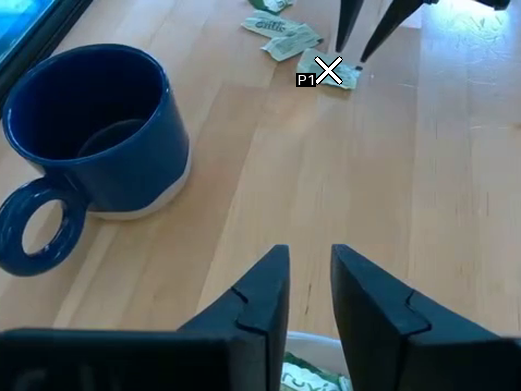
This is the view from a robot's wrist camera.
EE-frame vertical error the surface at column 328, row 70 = Up by 5.7 cm
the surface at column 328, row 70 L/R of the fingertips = Right
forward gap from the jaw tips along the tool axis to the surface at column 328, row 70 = 28.6 cm
